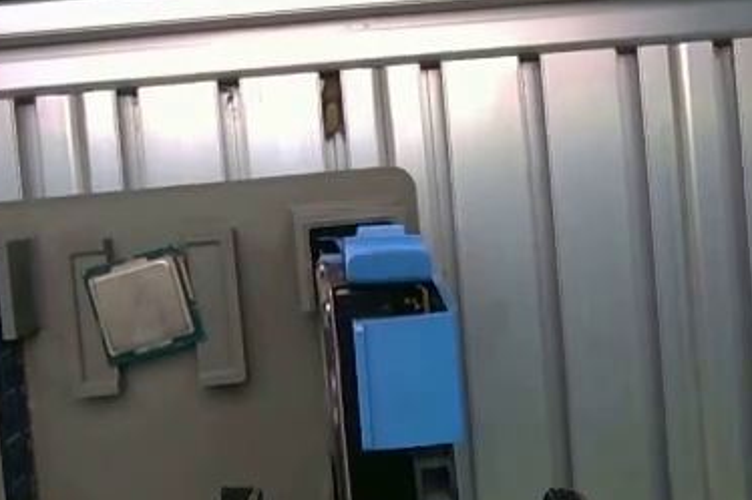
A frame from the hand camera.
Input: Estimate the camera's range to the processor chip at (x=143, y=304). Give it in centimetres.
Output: 29.2
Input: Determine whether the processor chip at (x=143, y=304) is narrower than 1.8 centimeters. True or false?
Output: False.
